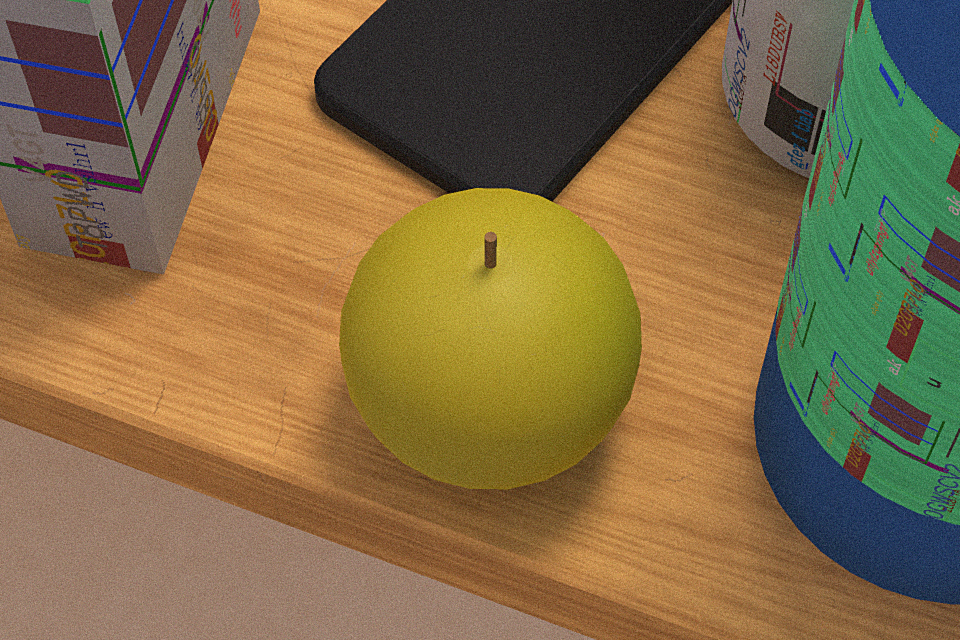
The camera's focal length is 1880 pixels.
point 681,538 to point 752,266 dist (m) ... 0.08
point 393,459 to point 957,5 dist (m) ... 0.20
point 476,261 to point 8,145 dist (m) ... 0.12
